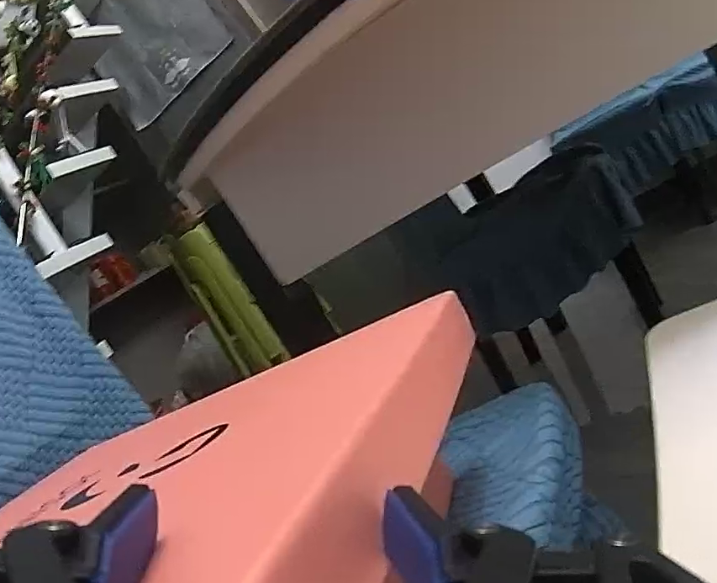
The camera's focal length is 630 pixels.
What depth does the camera see pixel (28,287) at?
A. 7.1 centimetres
B. 14.4 centimetres
C. 29.1 centimetres
D. 58.8 centimetres
D
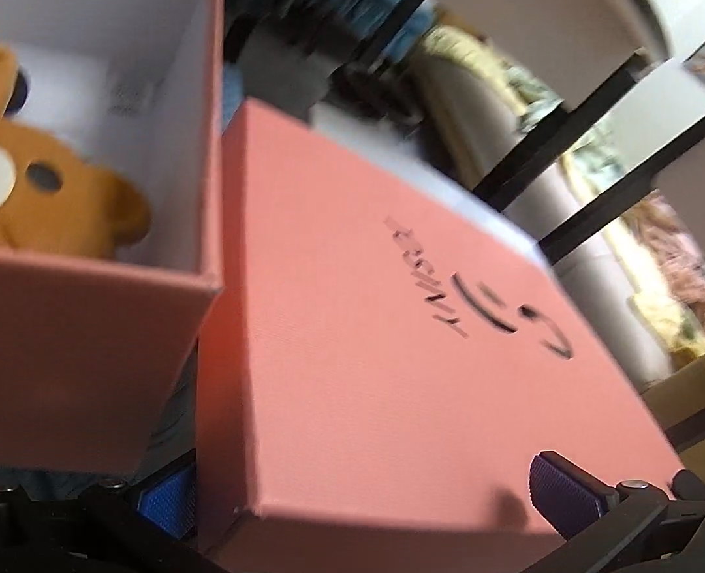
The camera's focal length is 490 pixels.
What depth does the camera see pixel (318,87) at?
A. 244.5 centimetres
B. 364.8 centimetres
C. 163.8 centimetres
C
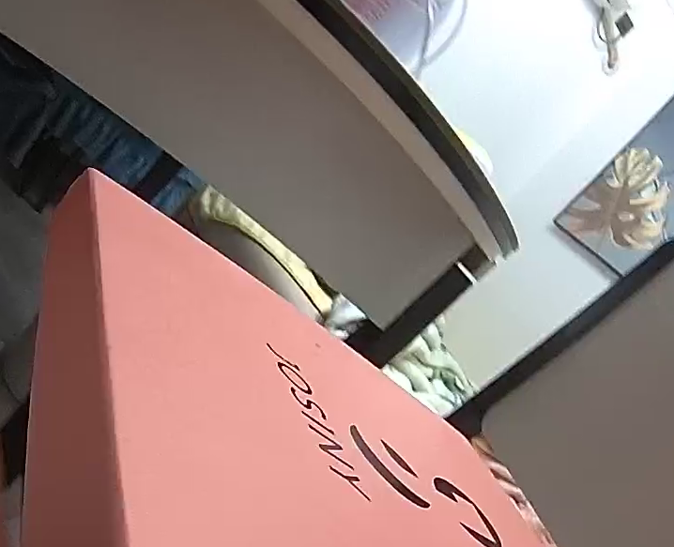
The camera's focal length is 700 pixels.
What depth does the camera see pixel (528,35) at?
A. 1636.9 centimetres
B. 276.0 centimetres
C. 499.6 centimetres
D. 904.3 centimetres
B
